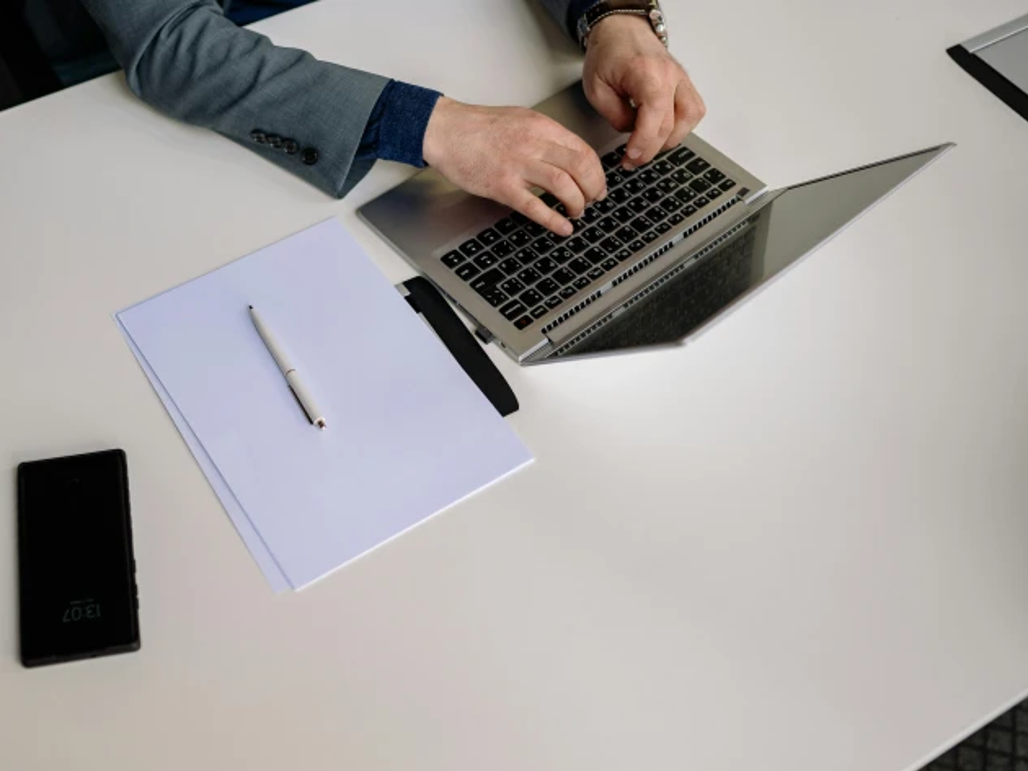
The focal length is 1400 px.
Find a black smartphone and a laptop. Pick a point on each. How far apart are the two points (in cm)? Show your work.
Black smartphone: at (75, 559), depth ≈ 106.1 cm
Laptop: at (625, 245), depth ≈ 121.2 cm
Difference across the image ≈ 51.2 cm
Depth difference = 121.2 − 106.1 = 15.1 cm
Straight-line distance = √(difference across the image² + depth difference²) = √(51.2² + 15.1²) = 53.4 cm
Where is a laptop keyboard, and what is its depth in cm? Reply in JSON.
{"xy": [596, 237], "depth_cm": 121.9}
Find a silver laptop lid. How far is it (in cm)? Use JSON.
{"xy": [744, 258], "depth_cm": 117.6}
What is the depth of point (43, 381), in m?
1.15
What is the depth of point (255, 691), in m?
1.02
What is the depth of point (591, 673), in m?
1.04
